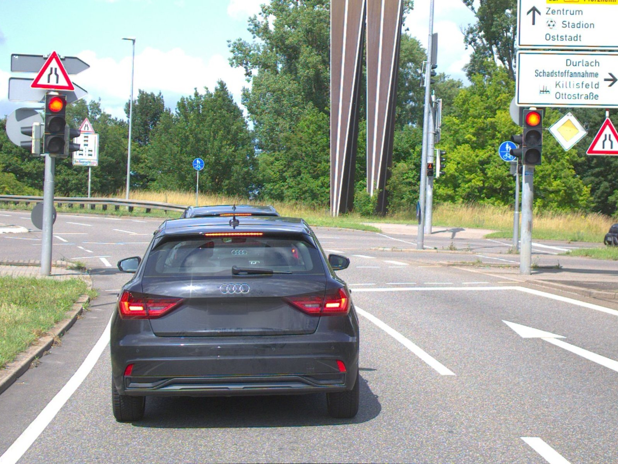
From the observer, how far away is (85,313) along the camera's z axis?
17.3 meters

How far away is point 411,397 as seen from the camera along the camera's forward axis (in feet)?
33.8

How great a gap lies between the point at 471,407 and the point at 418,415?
573mm

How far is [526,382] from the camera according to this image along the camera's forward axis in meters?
11.3

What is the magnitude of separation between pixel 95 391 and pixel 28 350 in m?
1.84

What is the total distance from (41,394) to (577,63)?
716 inches

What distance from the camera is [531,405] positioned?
10.0 metres

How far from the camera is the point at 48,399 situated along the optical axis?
10360 millimetres

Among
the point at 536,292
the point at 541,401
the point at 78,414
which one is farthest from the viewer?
the point at 536,292

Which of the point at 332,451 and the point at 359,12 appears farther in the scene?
the point at 359,12

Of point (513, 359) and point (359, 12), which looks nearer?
point (513, 359)

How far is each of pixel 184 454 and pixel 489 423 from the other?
87.5 inches

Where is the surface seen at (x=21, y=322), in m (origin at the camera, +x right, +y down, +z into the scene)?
(-3.21, 1.00, 14.74)

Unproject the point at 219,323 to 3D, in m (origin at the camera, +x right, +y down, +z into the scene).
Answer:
(-0.59, 0.60, 8.73)

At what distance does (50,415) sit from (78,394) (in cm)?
114

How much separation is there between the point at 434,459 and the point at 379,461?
32 centimetres

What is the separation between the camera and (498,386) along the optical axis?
11.0 meters

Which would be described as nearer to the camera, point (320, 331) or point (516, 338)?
point (320, 331)

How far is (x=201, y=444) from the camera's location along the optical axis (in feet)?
27.9

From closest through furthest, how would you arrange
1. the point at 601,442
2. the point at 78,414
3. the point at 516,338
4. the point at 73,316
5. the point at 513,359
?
the point at 601,442
the point at 78,414
the point at 513,359
the point at 516,338
the point at 73,316

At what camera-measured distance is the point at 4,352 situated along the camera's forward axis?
1172 centimetres

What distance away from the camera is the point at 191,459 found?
26.1 feet

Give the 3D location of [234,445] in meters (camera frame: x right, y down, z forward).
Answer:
(-0.47, 1.35, 8.42)
